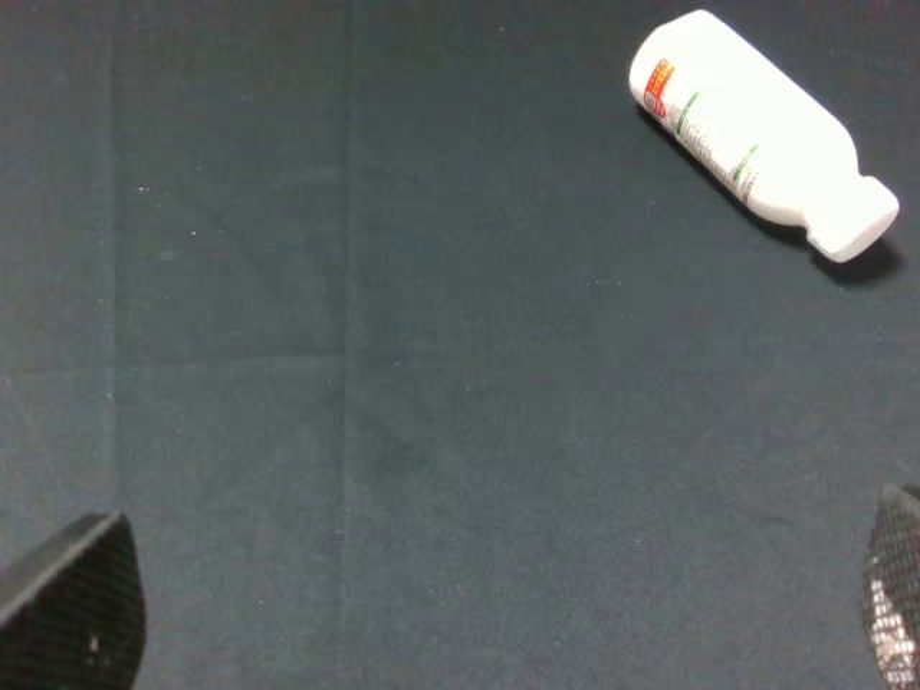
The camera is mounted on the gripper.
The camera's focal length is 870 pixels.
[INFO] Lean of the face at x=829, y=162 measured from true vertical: 70 deg
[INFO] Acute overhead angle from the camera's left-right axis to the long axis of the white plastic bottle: 55 deg
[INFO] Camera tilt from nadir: 31 deg
